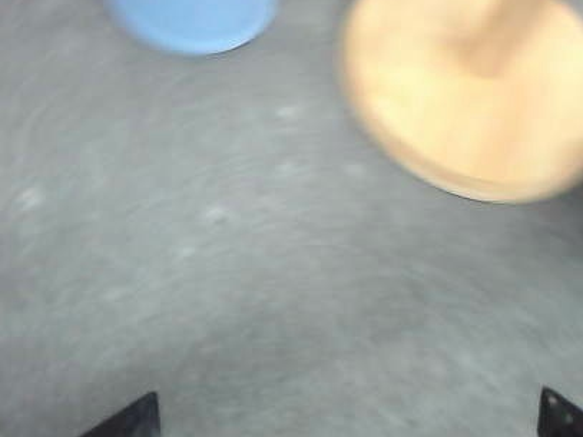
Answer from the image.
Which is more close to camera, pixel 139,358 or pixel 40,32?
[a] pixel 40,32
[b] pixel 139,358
b

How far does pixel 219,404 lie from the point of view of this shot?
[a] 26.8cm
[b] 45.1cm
a

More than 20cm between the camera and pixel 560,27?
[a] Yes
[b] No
a

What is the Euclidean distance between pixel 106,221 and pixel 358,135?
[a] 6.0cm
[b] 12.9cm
b

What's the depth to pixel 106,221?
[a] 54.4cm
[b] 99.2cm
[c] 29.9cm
c

